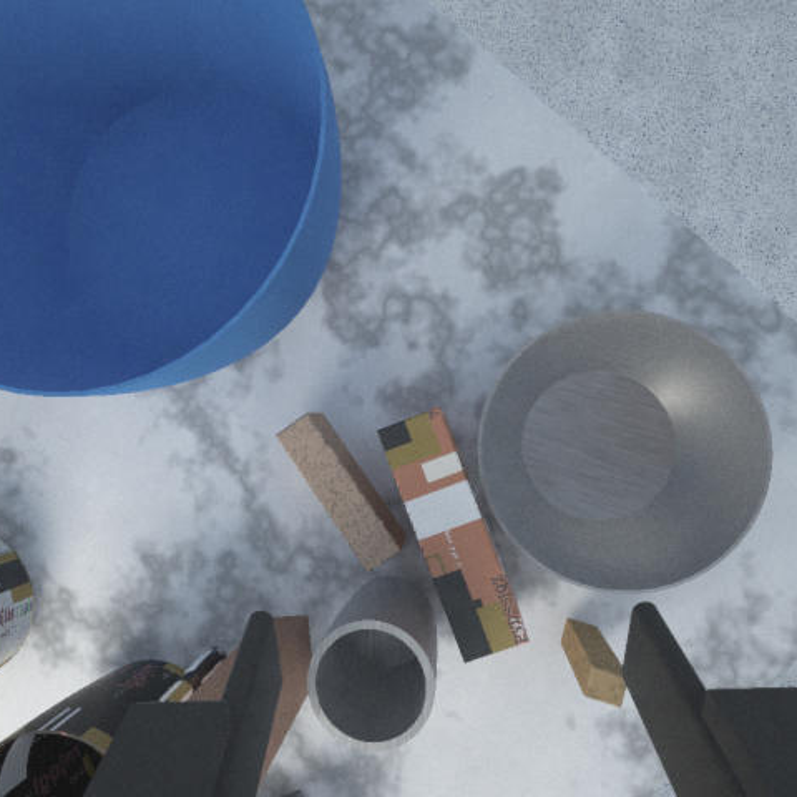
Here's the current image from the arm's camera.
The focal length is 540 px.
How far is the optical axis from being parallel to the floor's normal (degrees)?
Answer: 6
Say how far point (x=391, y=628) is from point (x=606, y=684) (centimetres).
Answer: 9.4
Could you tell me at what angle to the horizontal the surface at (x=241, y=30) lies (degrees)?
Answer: 75
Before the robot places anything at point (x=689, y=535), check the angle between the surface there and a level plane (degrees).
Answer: 60
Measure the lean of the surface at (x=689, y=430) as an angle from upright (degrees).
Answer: 39
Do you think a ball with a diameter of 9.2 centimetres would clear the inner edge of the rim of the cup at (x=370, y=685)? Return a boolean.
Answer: False
